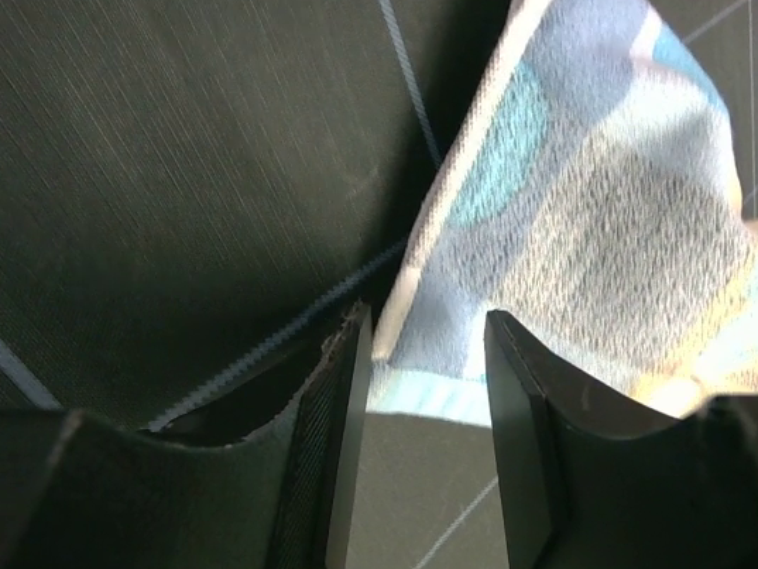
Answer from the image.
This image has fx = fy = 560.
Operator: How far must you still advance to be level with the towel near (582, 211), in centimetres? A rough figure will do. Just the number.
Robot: 3
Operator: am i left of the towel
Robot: yes
